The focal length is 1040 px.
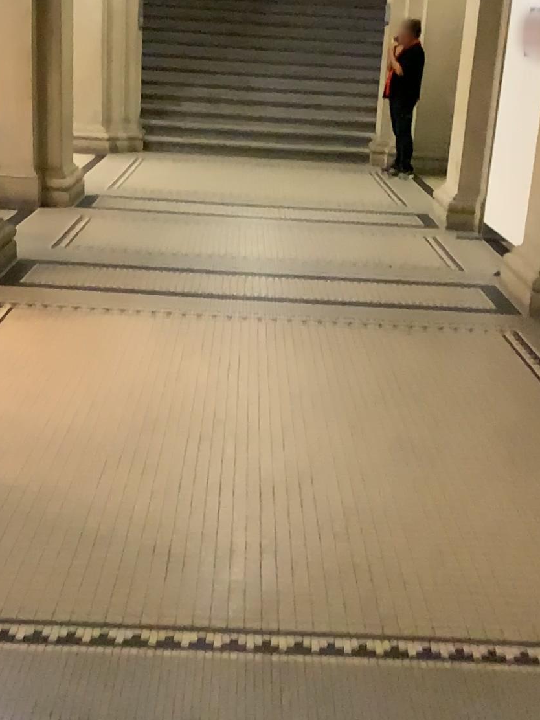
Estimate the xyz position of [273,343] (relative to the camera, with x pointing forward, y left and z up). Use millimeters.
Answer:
(4860, -17, 75)

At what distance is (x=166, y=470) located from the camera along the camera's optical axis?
3498 millimetres

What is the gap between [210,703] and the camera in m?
2.34

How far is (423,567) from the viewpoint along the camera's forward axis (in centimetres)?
297

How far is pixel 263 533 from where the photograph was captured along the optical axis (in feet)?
10.2

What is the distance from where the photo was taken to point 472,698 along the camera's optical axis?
7.91 feet

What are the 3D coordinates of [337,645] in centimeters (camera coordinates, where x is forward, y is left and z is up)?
(258, -16, -70)

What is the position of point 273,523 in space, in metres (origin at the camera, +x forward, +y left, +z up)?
(3.18, -0.01, -0.50)

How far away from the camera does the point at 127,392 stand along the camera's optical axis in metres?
4.16

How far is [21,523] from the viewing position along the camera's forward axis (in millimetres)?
3067

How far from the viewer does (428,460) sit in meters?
3.70

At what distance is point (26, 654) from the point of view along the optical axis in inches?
96.7
